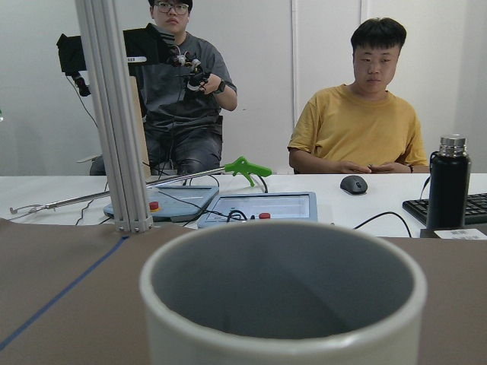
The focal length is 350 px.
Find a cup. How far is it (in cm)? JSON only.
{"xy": [271, 292], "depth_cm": 14.2}
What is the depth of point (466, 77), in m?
2.15
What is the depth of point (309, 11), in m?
2.22
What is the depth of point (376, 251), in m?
0.12
